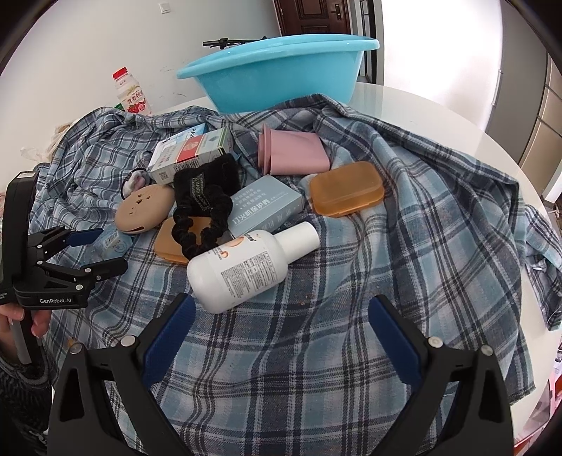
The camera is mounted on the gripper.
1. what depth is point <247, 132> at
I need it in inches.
Maybe 8.8 in.
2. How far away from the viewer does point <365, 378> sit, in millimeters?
Depth: 105 mm.
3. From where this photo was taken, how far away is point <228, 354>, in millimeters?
It's 128 mm away.
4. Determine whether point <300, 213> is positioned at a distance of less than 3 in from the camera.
No
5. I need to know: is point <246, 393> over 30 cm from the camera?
No
